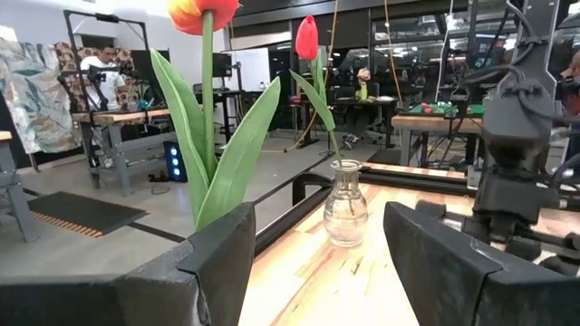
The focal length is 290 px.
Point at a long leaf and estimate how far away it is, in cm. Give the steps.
Position in the image: (323, 111)
Edge pixels: (299, 75), (334, 128)
Span in the image = sqrt((334 - 299)^2 + (128 - 75)^2) = 64 px
Real span: about 9.0 cm
Depth = focal length * real span / span in the image = 290 * 9.0 / 64 = 40.8 cm
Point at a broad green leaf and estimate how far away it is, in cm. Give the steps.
Position in the image: (236, 167)
Edge pixels: (226, 149), (257, 162)
Span in the image = sqrt((257 - 226)^2 + (162 - 149)^2) = 34 px
Real span: about 1.4 cm
Depth = focal length * real span / span in the image = 290 * 1.4 / 34 = 11.9 cm
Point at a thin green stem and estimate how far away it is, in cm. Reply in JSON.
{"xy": [206, 37], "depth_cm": 12.7}
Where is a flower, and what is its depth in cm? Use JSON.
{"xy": [188, 16], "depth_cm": 12.5}
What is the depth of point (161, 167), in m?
3.534
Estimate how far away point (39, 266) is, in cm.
190.8
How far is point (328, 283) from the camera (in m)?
0.390
